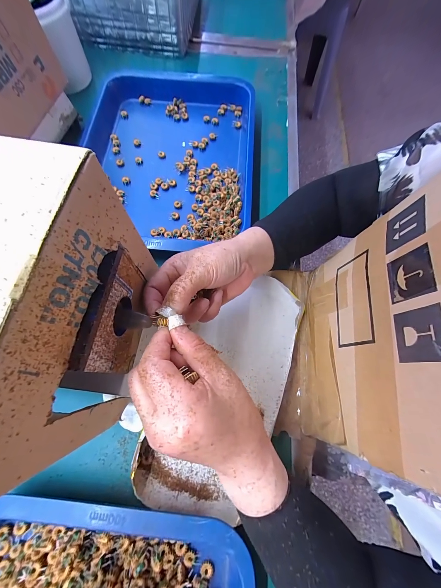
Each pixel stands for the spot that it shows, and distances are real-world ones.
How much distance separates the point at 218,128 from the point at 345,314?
43.1cm

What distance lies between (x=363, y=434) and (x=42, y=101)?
58.9cm

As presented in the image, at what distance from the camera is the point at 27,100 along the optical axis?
1.061 feet

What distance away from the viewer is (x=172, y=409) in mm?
139

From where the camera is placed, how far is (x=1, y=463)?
0.106 metres

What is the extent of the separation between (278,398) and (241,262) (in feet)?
0.599

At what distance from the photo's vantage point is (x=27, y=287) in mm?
105

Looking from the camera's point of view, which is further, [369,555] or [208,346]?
[369,555]

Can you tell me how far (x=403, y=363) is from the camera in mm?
166

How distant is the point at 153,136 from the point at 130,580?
0.620m

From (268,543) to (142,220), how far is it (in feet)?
1.368

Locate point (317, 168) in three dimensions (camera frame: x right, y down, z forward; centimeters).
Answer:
(57.9, -74.6, 135.0)

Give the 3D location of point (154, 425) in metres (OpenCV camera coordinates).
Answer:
(-0.041, 0.083, 0.143)

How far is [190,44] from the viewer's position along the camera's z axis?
0.529m

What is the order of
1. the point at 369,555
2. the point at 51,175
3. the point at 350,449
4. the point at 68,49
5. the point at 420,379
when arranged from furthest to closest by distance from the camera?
the point at 68,49
the point at 369,555
the point at 350,449
the point at 420,379
the point at 51,175

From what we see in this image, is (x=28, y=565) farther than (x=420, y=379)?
Yes

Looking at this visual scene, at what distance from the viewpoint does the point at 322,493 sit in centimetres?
35.6

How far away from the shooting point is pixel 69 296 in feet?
0.428

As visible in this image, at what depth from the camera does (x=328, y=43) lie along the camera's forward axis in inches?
47.42

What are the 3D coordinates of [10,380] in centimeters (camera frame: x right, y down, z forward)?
(-9.6, 4.0, 10.4)

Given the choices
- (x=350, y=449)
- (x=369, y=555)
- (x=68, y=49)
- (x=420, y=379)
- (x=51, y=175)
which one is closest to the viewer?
(x=51, y=175)

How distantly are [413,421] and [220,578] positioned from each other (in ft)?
0.864
